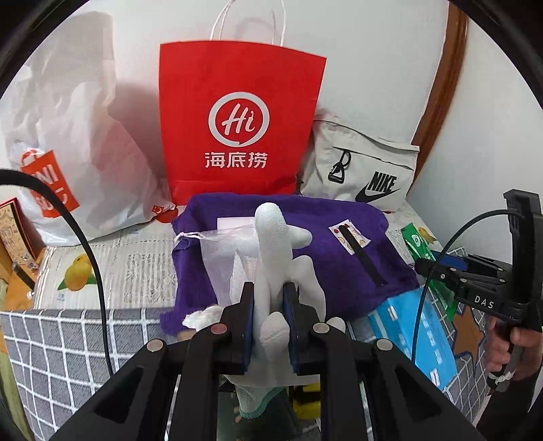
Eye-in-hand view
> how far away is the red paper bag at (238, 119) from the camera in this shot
10.0 in
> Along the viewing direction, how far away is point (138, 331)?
7.2 in
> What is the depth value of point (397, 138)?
15.8 in
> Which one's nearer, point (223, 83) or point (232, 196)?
point (223, 83)
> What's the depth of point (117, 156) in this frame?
8.0 in
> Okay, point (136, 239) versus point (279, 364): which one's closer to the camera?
point (279, 364)
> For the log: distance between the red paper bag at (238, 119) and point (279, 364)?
11.2 in
